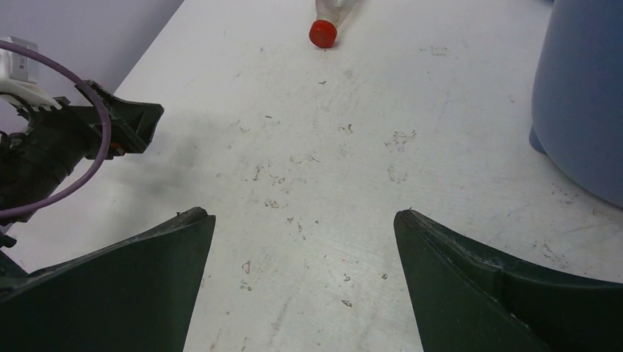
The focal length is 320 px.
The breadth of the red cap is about 1.6 inches.
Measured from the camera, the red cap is 18.3 inches away.
